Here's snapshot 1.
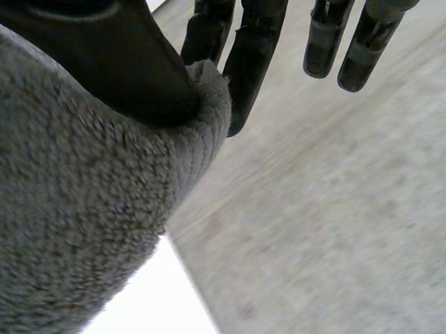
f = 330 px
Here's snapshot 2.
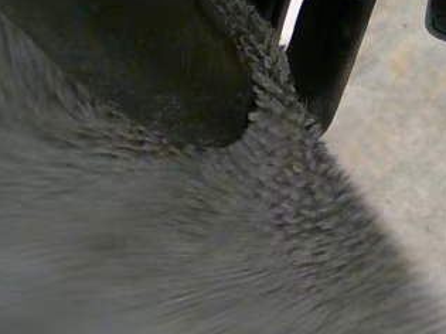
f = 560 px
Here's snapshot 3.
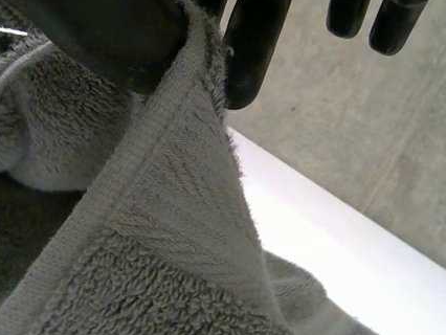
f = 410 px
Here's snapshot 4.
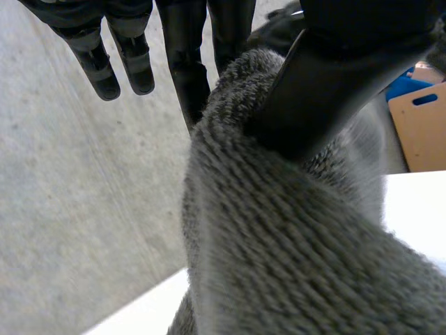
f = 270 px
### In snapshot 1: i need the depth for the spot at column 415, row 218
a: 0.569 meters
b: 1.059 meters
a

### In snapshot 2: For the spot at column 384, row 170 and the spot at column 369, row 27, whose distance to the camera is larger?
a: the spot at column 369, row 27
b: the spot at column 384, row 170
a

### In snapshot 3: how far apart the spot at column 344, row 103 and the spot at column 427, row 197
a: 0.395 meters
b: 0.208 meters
b

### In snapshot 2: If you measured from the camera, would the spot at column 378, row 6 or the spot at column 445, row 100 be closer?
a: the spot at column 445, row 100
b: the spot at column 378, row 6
a

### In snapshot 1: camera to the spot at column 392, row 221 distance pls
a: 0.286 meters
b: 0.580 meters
b

